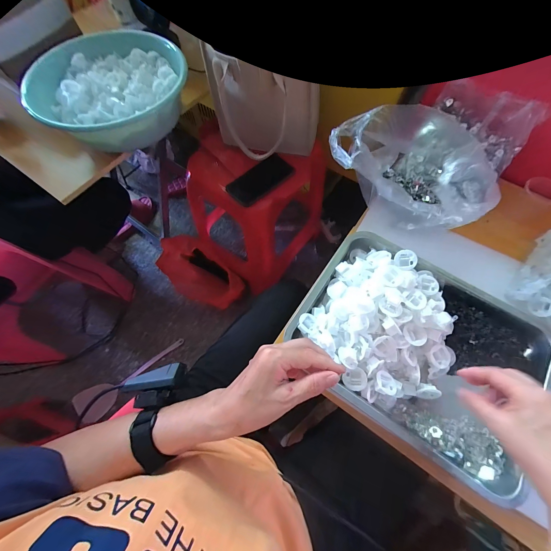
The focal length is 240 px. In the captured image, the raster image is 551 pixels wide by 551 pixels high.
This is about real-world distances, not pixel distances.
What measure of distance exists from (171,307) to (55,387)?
547 mm

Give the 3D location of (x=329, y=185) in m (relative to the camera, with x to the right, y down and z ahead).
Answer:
(0.276, -0.456, 1.238)

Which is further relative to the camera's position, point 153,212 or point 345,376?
point 153,212

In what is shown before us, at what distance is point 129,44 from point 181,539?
3.087 ft

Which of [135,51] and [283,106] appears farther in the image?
[135,51]

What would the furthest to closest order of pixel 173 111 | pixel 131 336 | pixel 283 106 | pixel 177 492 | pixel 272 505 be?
pixel 131 336, pixel 173 111, pixel 283 106, pixel 272 505, pixel 177 492

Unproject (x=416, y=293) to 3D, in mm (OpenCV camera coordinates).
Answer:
(220, 28, 380)

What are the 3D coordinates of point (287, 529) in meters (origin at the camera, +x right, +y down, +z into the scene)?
(0.015, 0.324, 0.311)

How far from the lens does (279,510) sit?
32.1 centimetres

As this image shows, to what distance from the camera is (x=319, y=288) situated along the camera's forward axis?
1.370 feet

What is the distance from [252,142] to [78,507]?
61.9cm

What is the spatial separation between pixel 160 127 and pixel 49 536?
2.175ft

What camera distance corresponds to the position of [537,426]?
0.756 feet

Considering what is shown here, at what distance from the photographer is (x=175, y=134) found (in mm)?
1354

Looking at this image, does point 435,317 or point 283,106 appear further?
point 283,106

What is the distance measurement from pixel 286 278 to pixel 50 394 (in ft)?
3.616

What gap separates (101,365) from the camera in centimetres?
108.4

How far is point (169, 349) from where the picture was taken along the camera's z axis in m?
1.010

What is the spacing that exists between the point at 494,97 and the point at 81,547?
832 millimetres

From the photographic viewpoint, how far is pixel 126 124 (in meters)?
0.522

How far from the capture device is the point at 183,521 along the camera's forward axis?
0.208 metres

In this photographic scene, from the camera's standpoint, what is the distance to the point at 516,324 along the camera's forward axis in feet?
1.321

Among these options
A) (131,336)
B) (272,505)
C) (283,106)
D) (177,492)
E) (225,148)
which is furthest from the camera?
(131,336)
